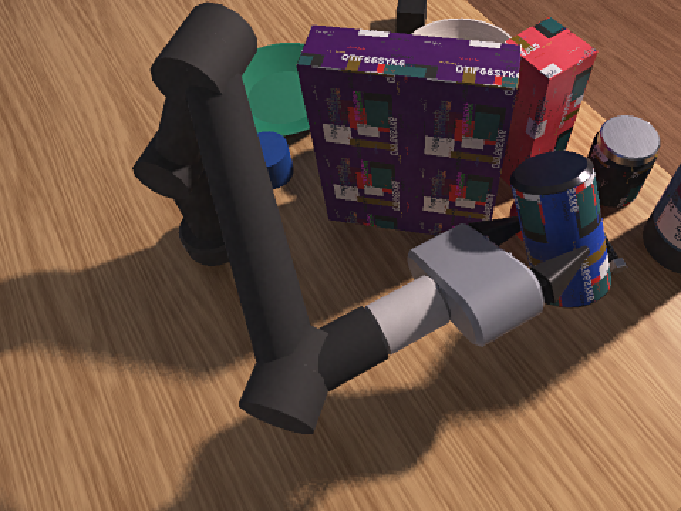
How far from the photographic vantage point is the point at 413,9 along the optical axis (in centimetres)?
87.2

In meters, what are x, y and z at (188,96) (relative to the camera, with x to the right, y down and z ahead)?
(-0.114, -0.120, 0.455)

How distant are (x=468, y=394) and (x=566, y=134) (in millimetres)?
317

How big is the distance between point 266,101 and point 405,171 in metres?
0.315

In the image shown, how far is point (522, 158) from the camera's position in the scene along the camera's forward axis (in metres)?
0.689

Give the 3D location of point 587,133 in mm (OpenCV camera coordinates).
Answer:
(330, -163, 780)

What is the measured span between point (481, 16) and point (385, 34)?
1.473 ft

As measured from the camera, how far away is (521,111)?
639 mm

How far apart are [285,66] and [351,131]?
0.345 m

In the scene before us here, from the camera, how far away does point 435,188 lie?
64.4 cm

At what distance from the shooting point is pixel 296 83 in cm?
87.0

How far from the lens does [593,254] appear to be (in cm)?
48.3

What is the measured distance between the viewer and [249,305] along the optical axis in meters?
0.454

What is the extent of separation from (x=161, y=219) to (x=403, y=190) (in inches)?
12.44

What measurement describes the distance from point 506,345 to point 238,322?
11.63 inches

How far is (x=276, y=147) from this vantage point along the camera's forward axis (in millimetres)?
757

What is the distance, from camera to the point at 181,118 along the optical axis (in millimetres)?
510

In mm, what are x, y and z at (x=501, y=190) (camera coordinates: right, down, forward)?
(202, -82, 750)
